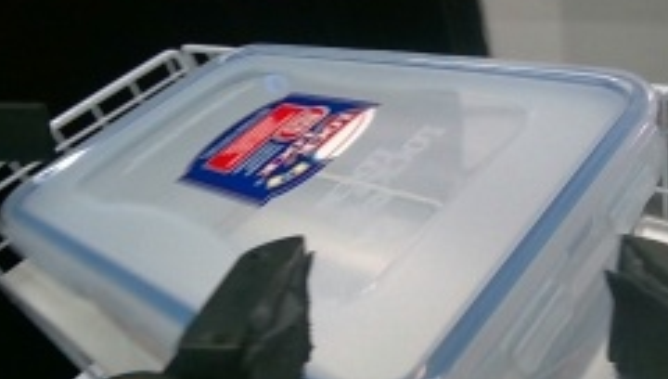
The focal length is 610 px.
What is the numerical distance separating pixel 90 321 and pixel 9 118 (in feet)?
0.30

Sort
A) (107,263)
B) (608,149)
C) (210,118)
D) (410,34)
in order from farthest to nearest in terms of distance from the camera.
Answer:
(410,34) → (210,118) → (107,263) → (608,149)

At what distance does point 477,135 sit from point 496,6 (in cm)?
174.6

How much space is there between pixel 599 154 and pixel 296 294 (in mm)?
90

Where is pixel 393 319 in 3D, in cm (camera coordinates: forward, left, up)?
(11.9, -1.2, -2.6)

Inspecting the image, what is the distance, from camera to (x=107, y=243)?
0.604ft

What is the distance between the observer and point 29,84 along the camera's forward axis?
1.13 meters

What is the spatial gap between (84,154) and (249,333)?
7.55 inches

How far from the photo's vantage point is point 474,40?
5.667ft

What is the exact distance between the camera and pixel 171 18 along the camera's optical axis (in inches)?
49.96

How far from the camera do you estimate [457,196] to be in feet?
0.47

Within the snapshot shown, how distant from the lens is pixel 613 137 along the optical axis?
0.14 meters

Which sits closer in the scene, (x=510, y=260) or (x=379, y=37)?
(x=510, y=260)

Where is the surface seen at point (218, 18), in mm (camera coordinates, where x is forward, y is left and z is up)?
(1334, 232, 352)

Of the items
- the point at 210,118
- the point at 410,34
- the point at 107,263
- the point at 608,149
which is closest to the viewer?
the point at 608,149

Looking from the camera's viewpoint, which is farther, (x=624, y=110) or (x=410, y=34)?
(x=410, y=34)

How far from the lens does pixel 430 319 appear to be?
0.379ft

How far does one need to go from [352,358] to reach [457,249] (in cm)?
3.4

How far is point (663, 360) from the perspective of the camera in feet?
0.26

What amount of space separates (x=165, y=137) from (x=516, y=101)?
12.8 cm

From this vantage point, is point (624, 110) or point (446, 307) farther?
point (624, 110)

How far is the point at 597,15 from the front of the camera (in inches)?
62.97

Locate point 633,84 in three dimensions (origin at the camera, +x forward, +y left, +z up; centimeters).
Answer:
(15.7, -8.0, 2.8)
